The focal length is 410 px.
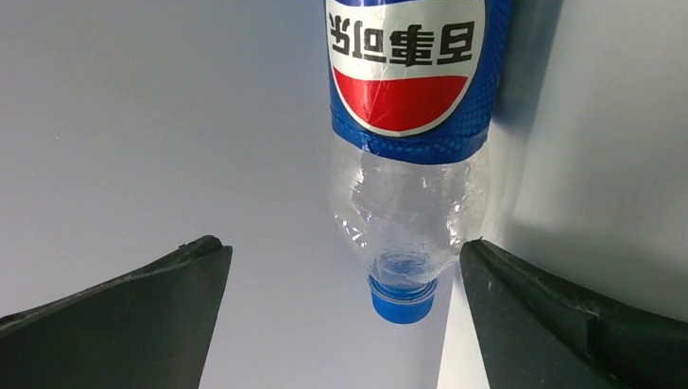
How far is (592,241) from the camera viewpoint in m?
0.09

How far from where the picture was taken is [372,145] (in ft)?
0.37

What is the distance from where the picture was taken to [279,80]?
0.15m

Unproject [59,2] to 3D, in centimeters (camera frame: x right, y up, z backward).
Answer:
(-9.4, 6.3, -13.5)

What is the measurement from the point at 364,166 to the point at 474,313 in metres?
0.06

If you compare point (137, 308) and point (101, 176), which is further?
point (101, 176)

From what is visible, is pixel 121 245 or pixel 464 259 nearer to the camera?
pixel 464 259

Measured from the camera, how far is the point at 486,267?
4.82 inches

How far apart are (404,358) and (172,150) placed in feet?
0.59

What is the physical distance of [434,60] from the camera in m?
0.09

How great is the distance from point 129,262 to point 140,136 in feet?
0.23

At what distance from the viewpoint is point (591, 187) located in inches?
3.65

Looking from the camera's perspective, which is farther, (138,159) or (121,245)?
(121,245)

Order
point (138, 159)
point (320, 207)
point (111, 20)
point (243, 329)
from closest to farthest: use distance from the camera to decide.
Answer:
point (111, 20), point (138, 159), point (320, 207), point (243, 329)

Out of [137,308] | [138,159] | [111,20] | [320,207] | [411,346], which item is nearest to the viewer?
[137,308]

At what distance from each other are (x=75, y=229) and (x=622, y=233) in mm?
205

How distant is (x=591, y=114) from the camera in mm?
90

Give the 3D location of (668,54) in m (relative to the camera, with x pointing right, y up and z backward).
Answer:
(0.057, 0.025, -0.070)

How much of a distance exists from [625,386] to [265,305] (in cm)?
17.7

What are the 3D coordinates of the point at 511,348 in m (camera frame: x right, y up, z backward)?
(0.043, -0.040, -0.104)

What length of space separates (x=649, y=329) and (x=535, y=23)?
0.08 m

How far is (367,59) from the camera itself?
0.10m

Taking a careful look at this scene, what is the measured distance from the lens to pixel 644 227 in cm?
7.9
